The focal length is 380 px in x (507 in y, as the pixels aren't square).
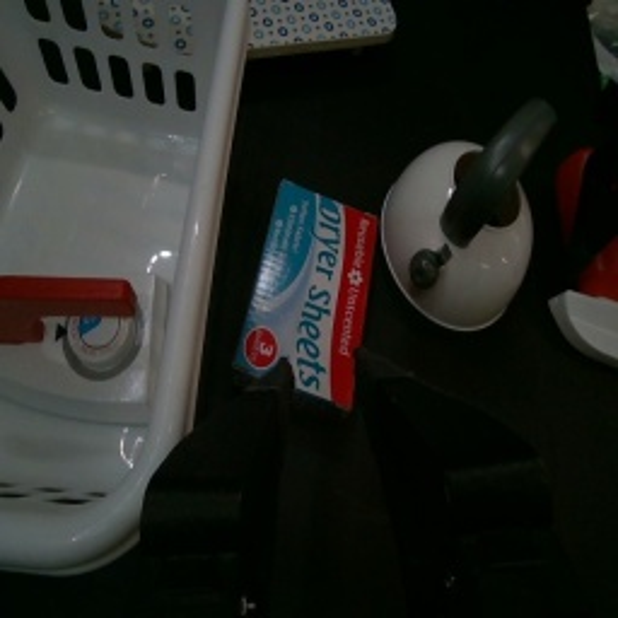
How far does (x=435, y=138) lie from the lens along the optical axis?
38.1cm

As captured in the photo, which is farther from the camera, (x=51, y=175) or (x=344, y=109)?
(x=344, y=109)

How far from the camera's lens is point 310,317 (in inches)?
10.27

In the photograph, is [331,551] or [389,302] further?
[389,302]

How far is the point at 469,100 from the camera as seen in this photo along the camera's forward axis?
0.406m

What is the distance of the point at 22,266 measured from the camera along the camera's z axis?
0.275 m

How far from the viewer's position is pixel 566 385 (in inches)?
12.49

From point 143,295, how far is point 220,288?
61 millimetres

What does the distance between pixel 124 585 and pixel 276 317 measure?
15.5cm

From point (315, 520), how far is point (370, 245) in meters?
0.154

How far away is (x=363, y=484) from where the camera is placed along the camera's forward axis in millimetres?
268

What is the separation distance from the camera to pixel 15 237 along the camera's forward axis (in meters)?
0.281

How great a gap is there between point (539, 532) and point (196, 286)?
13.5cm

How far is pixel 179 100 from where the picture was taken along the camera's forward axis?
31.7 cm

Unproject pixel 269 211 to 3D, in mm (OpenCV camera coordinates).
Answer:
(-35, -65, 324)

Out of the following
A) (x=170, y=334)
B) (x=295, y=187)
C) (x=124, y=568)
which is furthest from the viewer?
(x=295, y=187)

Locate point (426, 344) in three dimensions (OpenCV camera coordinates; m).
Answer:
(0.094, 0.020, 0.308)

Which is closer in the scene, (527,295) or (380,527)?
(380,527)

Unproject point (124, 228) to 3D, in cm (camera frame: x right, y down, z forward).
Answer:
(-14.6, -5.0, 29.7)

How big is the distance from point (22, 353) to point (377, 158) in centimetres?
30.3

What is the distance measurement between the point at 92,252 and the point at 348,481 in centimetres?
23.0

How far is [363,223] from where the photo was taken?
0.296m

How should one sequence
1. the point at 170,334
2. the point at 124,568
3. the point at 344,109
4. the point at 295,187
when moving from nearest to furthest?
the point at 170,334
the point at 124,568
the point at 295,187
the point at 344,109
